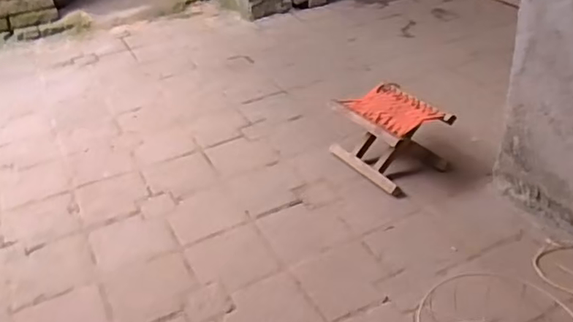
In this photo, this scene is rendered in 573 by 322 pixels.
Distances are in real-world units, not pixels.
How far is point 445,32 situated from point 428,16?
0.771 feet

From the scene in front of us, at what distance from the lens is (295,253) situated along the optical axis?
1353 millimetres

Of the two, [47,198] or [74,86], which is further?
[74,86]

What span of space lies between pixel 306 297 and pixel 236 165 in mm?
611

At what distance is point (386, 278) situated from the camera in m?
1.27

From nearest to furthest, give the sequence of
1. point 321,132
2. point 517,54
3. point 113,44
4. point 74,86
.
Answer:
point 517,54 → point 321,132 → point 74,86 → point 113,44

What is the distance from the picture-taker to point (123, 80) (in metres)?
2.34

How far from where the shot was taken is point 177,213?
5.029ft

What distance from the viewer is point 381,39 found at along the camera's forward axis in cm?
252.7

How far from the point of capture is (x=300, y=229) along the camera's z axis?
1434mm

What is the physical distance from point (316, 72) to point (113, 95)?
2.736 ft

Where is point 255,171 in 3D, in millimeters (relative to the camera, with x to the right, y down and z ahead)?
(-96, 33, 1682)

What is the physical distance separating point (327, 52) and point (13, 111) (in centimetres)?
130.8

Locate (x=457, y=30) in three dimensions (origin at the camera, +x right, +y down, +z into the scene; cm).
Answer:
(80.0, -61.1, 255.6)

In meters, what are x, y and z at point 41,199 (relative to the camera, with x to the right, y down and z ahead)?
(-0.724, 0.113, 1.610)

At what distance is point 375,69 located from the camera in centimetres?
230.3

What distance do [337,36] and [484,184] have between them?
1251 millimetres

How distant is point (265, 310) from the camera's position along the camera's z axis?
1.19 meters

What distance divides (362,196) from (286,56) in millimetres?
1059

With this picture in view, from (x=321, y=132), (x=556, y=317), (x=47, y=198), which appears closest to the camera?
(x=556, y=317)

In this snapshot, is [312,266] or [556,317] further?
[312,266]

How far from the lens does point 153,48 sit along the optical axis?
2614 millimetres
